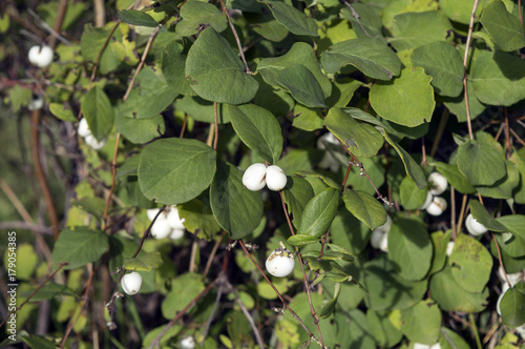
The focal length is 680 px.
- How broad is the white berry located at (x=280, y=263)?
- 1.3cm
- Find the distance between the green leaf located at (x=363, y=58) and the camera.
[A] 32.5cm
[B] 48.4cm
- [A]
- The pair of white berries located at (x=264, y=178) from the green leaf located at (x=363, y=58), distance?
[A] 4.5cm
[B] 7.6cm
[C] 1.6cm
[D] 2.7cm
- [B]
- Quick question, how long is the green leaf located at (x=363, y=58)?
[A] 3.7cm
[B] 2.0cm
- [A]
